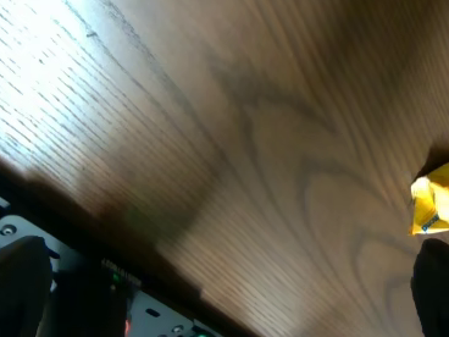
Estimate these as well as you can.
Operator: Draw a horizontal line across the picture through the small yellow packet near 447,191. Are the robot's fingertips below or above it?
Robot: Below.
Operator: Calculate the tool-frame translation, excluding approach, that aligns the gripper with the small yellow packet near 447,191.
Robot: Right 17.6 centimetres, down 12.0 centimetres.
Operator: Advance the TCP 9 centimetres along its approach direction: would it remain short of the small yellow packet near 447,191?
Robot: Yep.
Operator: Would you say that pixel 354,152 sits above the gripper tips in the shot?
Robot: Yep.
